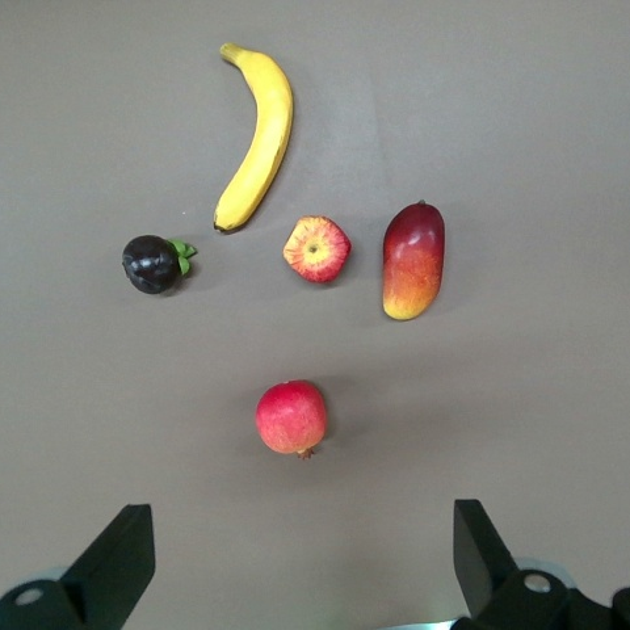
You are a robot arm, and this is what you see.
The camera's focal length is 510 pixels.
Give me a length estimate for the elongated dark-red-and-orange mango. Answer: around 4.6 inches
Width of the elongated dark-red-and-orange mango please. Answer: around 2.4 inches
